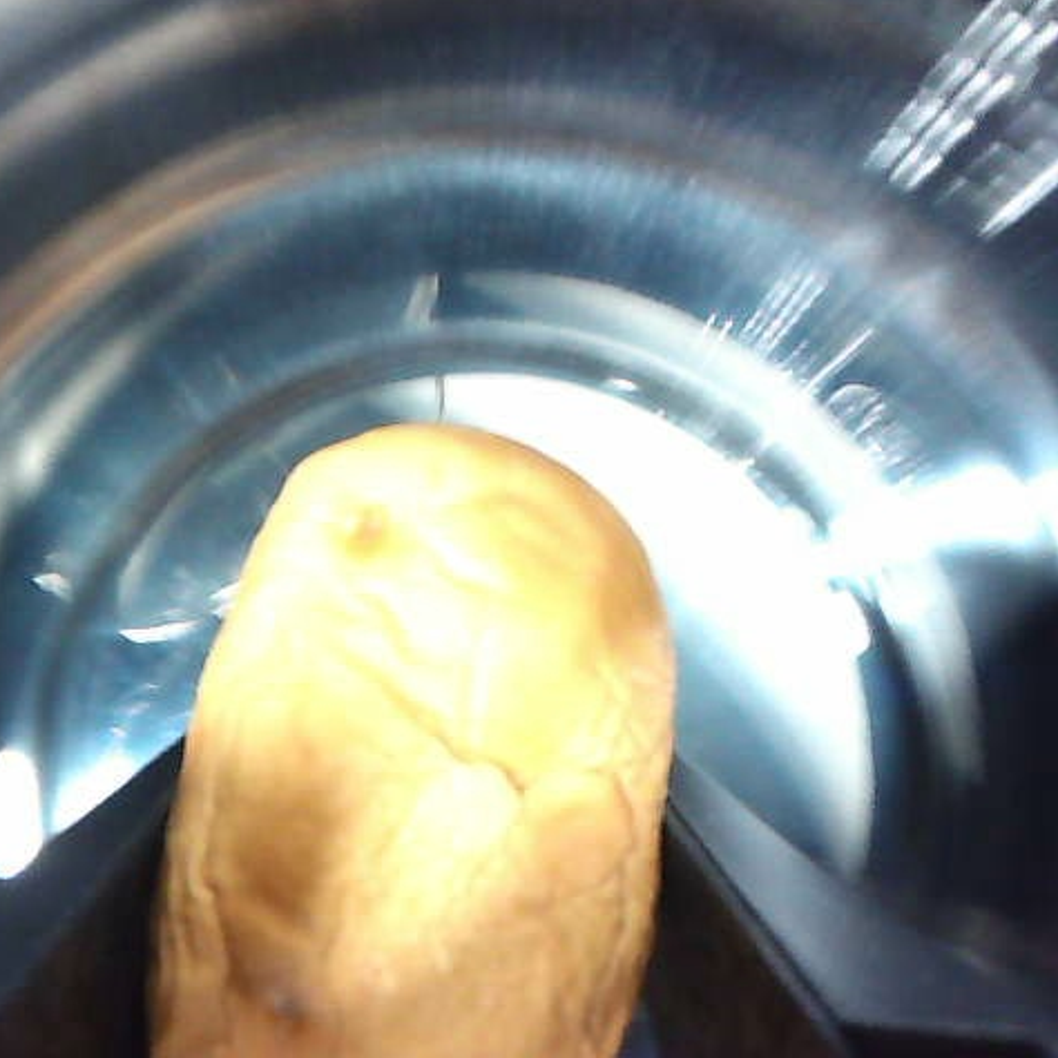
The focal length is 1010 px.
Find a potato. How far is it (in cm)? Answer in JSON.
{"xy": [414, 858], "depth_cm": 8.5}
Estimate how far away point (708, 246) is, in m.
0.143
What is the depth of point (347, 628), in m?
0.093
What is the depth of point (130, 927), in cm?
9.1
